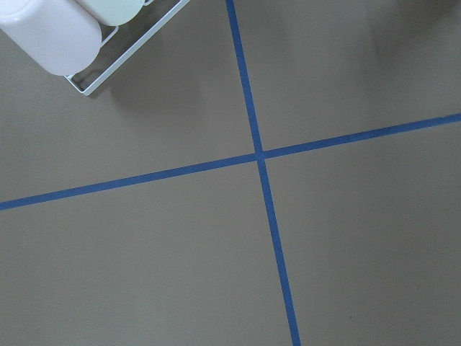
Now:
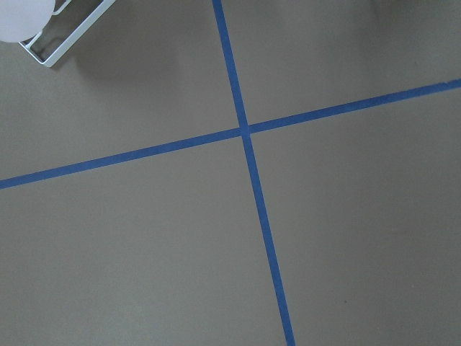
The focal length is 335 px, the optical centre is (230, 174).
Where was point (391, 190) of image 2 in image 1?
[393, 214]
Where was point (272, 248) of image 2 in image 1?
[283, 264]
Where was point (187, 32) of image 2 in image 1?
[211, 68]
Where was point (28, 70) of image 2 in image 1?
[68, 97]
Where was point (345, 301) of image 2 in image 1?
[350, 317]
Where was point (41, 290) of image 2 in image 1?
[68, 298]
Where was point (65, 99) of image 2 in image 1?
[99, 124]
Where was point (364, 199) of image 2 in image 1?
[368, 221]
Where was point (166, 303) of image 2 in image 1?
[183, 314]
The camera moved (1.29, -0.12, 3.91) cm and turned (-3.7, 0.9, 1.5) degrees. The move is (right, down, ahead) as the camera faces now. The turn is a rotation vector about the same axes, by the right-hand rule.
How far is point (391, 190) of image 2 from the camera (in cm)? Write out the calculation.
In image 1: (393, 214)
Lens distortion: small
Corrected for the turn = (393, 214) rotated by (3.7, -0.9, -1.5) degrees = (386, 188)
Shift in x = 386 - 391 = -5 px, too small to triangulate
Estimated depth ≈ 38.5 cm
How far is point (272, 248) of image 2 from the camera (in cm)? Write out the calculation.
In image 1: (283, 264)
Lens distortion: small
Corrected for the turn = (283, 264) rotated by (3.7, -0.9, -1.5) degrees = (279, 240)
Shift in y = 240 - 248 = -8 px, too small to triangulate
Estimated depth ≈ 39.1 cm
